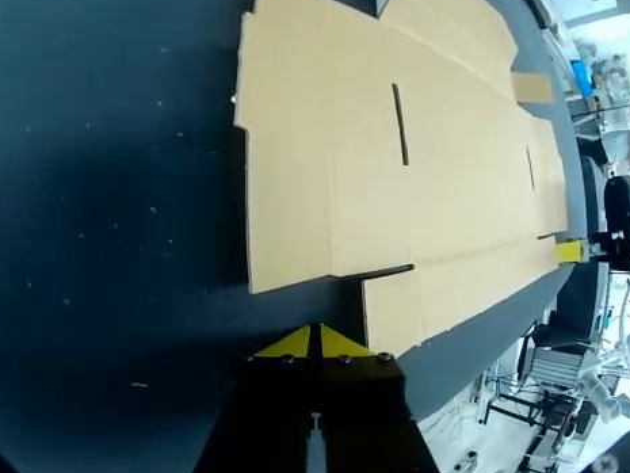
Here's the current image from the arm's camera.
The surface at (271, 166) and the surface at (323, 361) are 61mm apart.
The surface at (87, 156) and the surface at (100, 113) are 16mm apart.
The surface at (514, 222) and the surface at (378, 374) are 191mm apart.
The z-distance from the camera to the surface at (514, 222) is 189mm.
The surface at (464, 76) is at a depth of 163mm.
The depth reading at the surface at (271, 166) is 84mm.
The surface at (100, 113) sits 68mm from the camera.
